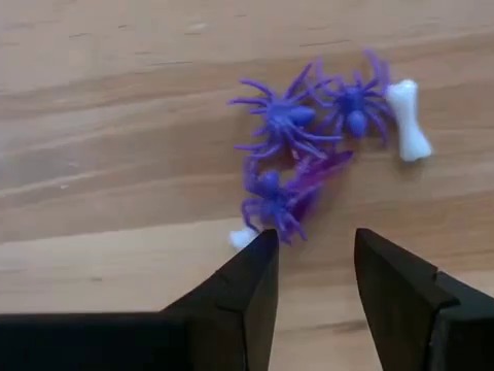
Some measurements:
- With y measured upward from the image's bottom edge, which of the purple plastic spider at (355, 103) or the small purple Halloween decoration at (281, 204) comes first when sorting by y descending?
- the purple plastic spider
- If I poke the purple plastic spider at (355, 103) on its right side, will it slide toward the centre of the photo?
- yes
